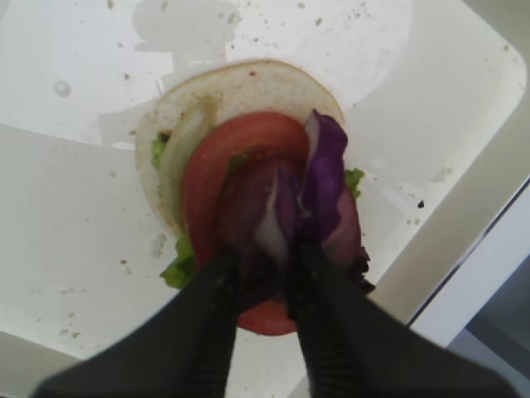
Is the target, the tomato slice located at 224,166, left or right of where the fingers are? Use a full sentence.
The tomato slice located at 224,166 lies to the gripper's left.
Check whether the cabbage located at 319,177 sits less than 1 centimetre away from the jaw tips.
no
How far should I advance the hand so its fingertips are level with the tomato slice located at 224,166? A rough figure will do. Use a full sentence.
Only counting the approach direction, the tomato slice located at 224,166 is forward of the fingertip plane by 4 centimetres.
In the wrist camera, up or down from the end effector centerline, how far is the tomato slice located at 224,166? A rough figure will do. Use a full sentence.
In the end effector's frame, the tomato slice located at 224,166's up/down displacement from the approach line is 2 centimetres up.
